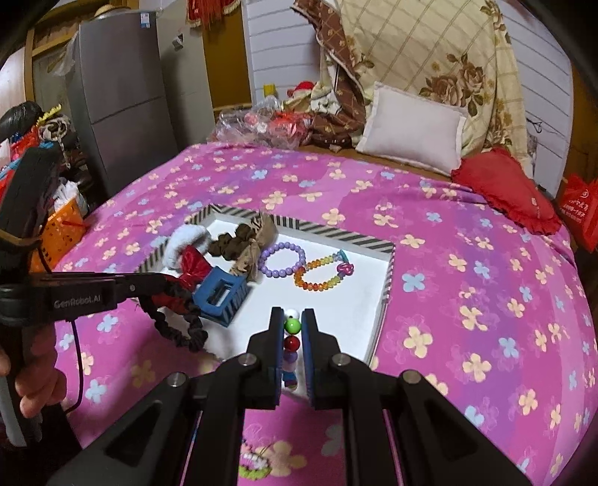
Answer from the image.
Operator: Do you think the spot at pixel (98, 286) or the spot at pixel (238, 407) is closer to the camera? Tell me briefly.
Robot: The spot at pixel (238, 407) is nearer the lens.
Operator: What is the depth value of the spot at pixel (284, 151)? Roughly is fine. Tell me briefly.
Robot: Around 728 millimeters.
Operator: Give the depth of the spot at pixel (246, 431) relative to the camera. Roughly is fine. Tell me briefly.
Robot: It's about 168 millimeters away.
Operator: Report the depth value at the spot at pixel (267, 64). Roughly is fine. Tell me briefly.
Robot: I'd say 923 millimeters.
